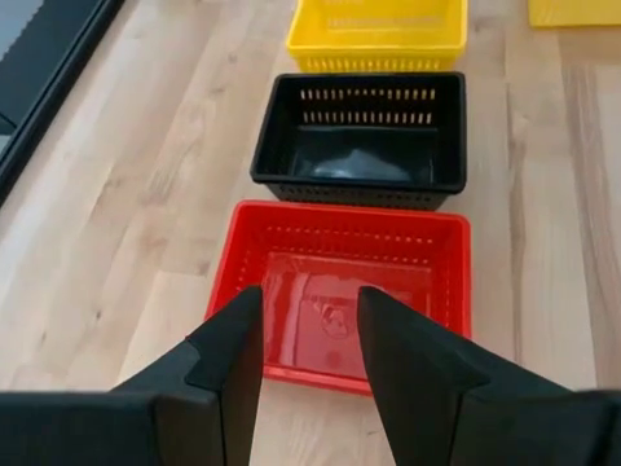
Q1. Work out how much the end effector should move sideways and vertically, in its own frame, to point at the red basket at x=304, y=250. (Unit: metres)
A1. To line the gripper up with the red basket at x=304, y=250 in its own frame, it should move 0.013 m to the right and 0.063 m down.

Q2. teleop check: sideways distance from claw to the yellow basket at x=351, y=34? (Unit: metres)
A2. The off-center distance of the yellow basket at x=351, y=34 from the gripper centerline is 0.072 m to the right.

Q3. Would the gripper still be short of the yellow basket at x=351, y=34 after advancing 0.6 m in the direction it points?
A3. no

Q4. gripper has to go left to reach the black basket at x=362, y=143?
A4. no

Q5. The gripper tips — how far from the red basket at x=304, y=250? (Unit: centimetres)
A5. The separation between the fingertips and the red basket at x=304, y=250 measures 21.0 cm.

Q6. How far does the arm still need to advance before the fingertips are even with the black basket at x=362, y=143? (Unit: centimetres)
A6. Ignoring sideways offset, the black basket at x=362, y=143 is ahead of the fingertips along the tool axis by 29.1 cm.

